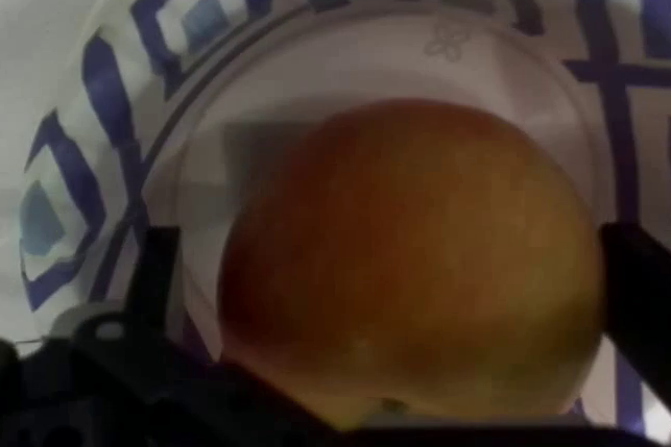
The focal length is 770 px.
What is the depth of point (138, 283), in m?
0.131
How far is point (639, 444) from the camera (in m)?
0.092
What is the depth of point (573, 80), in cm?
16.7
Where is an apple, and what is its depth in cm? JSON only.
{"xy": [410, 276], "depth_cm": 13.5}
